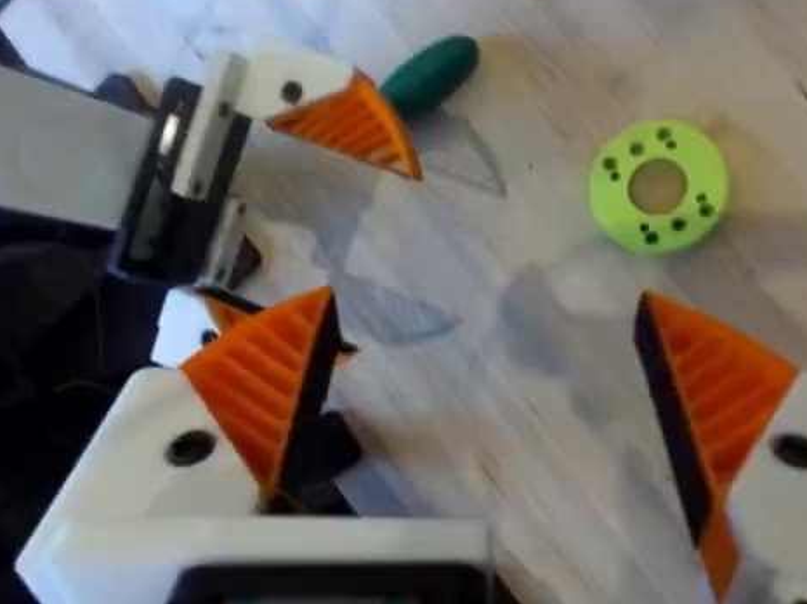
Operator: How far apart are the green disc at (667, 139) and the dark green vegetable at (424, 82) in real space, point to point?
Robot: Approx. 167 mm
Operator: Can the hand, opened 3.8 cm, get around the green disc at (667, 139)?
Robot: No
